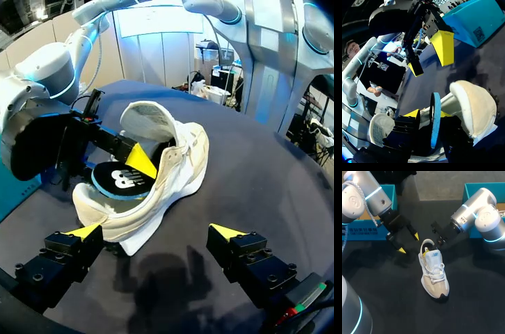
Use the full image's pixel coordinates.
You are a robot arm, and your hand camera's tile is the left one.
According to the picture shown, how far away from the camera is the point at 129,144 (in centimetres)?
13.9

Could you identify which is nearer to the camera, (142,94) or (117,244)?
(117,244)

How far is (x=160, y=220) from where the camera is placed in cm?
21.1

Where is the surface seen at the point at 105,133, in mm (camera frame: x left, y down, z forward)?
(62, -35, 139)

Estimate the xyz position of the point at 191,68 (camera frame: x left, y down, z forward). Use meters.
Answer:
(-0.543, -2.024, 2.514)

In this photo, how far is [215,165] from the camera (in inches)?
11.88

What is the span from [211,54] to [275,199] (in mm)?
3010

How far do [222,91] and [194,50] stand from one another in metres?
1.197

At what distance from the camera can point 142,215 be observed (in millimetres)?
155

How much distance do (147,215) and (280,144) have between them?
437 mm

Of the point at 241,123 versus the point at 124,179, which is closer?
the point at 124,179

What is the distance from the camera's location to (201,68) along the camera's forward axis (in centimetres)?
243.6

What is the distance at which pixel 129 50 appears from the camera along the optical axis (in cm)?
159.7

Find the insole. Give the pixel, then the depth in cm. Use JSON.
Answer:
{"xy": [120, 182], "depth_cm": 14.8}

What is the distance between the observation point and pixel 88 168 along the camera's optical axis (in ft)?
0.509

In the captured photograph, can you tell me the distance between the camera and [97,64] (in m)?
1.476

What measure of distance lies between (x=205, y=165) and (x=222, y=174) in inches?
1.93

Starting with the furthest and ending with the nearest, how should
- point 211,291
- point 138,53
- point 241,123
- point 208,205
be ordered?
point 138,53
point 241,123
point 208,205
point 211,291
